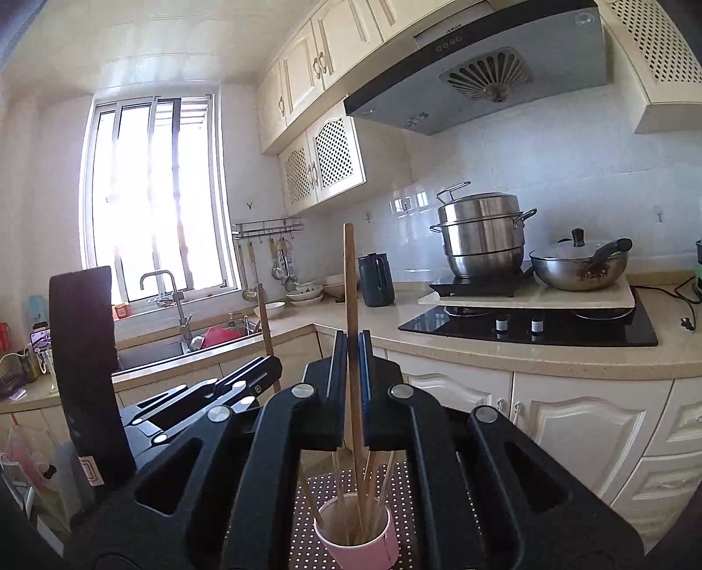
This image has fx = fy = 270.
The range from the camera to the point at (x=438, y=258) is 130.7 cm.
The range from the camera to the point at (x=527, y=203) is 89.0 cm.
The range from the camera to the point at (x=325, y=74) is 97.6 cm.
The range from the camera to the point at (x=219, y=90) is 138.7 cm.
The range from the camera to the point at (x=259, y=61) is 130.8 cm.
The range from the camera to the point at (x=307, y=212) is 160.7 cm.
